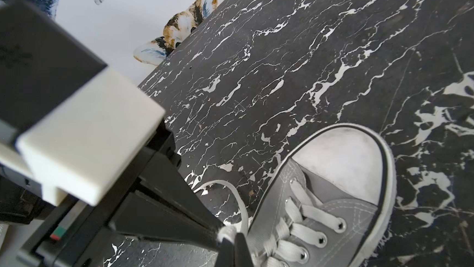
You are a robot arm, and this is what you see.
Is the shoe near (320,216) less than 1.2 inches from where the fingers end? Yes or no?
no
